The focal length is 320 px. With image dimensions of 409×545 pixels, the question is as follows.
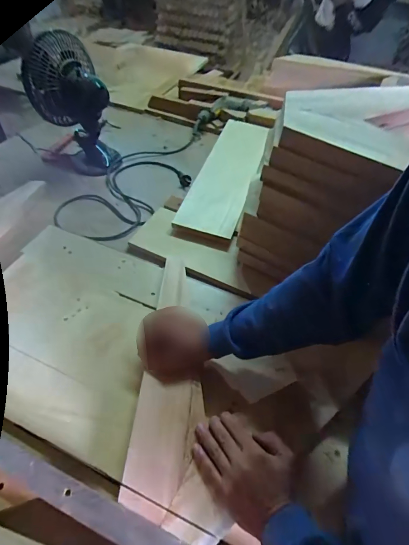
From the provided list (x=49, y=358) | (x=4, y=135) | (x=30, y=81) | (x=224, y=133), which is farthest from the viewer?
(x=4, y=135)

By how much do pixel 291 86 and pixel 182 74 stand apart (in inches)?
23.83

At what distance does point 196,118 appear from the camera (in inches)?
43.15

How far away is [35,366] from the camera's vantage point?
0.548 metres

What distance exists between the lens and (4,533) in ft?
1.270

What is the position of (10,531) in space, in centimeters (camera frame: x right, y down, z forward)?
(-24.3, 32.4, 39.4)

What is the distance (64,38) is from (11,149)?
14.63 inches

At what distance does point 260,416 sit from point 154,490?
0.179 m

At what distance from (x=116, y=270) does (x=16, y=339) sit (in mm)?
228

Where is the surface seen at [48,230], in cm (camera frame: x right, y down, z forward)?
(-36.2, -9.7, 73.3)

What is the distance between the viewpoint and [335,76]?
3.739 ft

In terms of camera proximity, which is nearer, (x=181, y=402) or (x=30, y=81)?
(x=181, y=402)

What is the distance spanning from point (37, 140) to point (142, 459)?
3.155 ft

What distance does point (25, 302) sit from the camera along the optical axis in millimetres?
617

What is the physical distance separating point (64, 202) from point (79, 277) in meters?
0.269

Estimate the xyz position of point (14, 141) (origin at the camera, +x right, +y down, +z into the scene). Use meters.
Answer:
(-0.572, -0.395, 0.950)

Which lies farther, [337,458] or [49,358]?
[49,358]

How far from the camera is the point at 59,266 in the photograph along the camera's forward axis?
2.210 ft

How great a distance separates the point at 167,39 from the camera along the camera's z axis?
89.37 inches

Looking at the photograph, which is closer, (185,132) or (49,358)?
(49,358)

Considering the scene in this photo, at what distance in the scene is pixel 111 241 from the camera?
0.752 m

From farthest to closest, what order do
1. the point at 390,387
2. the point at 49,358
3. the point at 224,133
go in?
the point at 224,133 > the point at 49,358 > the point at 390,387

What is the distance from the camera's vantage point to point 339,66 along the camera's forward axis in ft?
3.788
